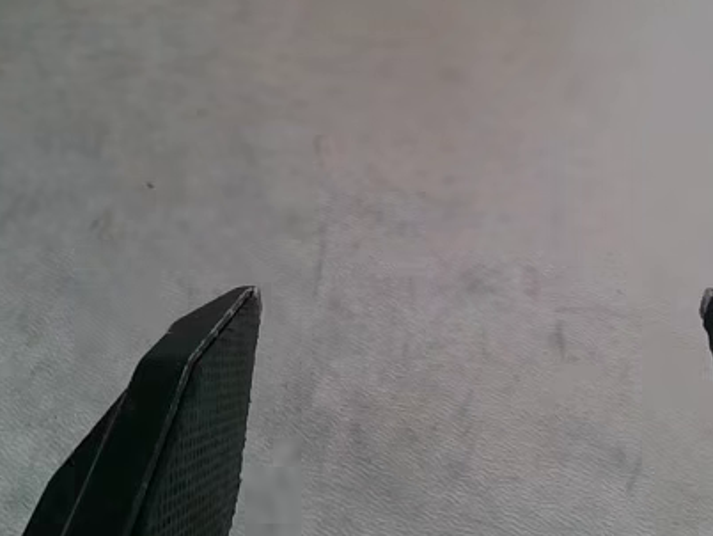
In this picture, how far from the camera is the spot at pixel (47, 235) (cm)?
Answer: Approximately 17.0 cm
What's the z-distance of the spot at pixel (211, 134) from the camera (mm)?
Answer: Approximately 184 mm
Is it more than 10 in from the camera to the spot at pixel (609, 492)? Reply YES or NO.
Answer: NO
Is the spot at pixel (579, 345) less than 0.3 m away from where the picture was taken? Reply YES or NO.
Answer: YES
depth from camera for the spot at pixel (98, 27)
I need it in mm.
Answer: Approximately 199 mm
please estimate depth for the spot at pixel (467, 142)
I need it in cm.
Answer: Approximately 18.1 cm
